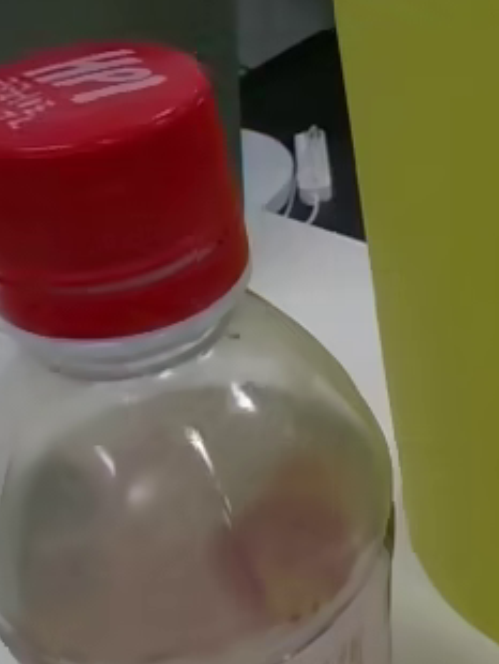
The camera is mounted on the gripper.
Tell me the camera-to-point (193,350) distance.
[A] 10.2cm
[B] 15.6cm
[A] 10.2cm

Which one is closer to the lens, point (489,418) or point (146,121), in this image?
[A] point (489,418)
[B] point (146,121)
[B] point (146,121)

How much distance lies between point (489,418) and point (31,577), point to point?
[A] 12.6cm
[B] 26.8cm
[A] 12.6cm

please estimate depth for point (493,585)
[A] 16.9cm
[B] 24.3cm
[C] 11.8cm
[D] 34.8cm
[B] 24.3cm

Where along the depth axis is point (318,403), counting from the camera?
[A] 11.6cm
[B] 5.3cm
[A] 11.6cm

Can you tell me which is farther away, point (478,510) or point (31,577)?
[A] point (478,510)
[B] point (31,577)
[A] point (478,510)

